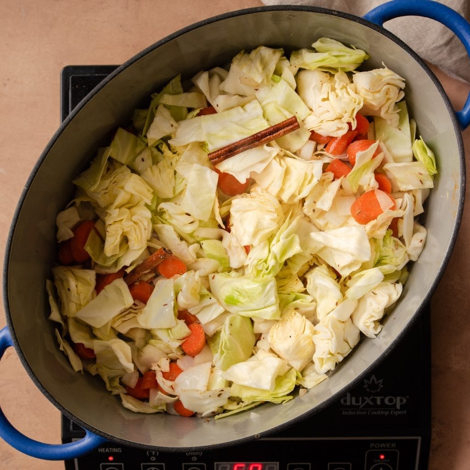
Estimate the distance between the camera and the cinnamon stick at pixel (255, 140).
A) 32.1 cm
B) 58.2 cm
B)
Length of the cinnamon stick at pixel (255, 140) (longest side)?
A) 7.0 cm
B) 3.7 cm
A)
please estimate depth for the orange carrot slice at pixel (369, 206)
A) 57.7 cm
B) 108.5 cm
A)
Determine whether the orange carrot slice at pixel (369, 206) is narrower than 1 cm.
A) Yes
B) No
B)
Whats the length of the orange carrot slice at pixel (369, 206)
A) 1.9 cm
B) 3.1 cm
B)
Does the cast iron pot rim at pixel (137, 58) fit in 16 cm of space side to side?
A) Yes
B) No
B)
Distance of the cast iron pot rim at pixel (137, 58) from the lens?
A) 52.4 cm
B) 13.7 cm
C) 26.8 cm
A)
